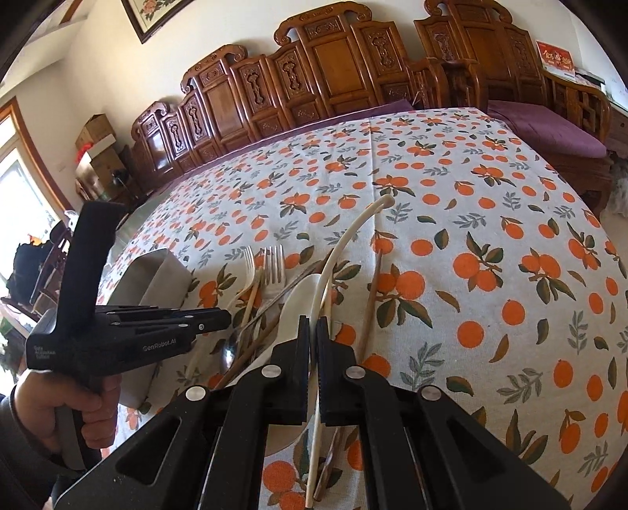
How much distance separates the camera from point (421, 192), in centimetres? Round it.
about 26 cm
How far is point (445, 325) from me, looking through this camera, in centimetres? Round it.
about 15 cm
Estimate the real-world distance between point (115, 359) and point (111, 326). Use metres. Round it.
about 0.02 m
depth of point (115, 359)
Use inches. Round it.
about 4 in
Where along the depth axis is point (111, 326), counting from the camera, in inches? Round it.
about 4 in
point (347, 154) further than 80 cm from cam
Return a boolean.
false
